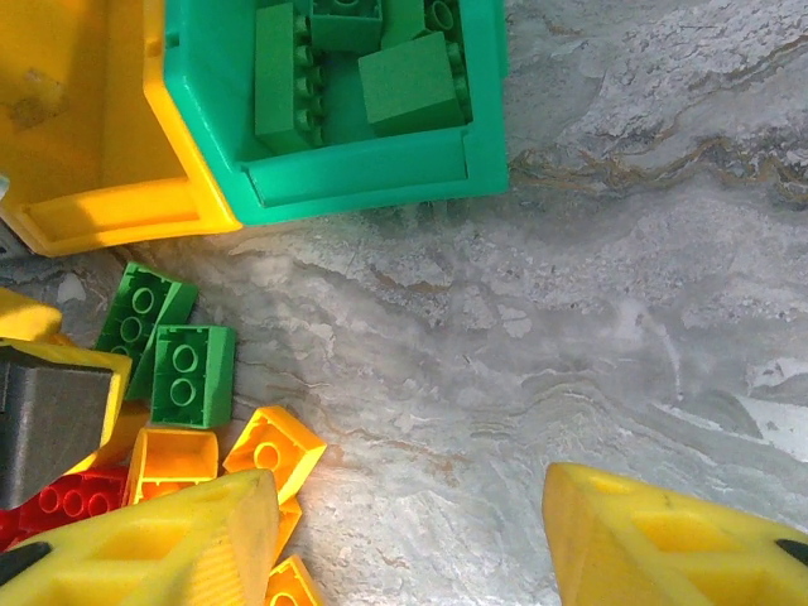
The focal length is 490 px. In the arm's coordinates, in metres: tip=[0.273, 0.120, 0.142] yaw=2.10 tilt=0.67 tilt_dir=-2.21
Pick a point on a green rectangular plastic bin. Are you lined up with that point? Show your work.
Green rectangular plastic bin: at (379, 182)
Where the gripper would land if it went straight down: (496, 430)
Error right in the image ≈ -0.038 m
Error up in the image ≈ 0.102 m
Image right, in the arm's axes = (cos(yaw), sin(yaw)) = (cos(2.10), sin(2.10)) = (-0.505, 0.863)
Image up, in the arm's axes = (-sin(yaw), cos(yaw)) = (-0.863, -0.505)
Move = error right × image right + error up × image up = -0.038 × (-0.505, 0.863) + 0.102 × (-0.863, -0.505) = (-0.069, -0.084) m
New position = tip + move = (0.273, 0.120) + (-0.069, -0.084) = (0.204, 0.036) m
Length of the move = √((-0.069)² + (-0.084)²) = 0.109 m
Lined up (within 0.02 m)? 0.109 ≥ 0.02, so no
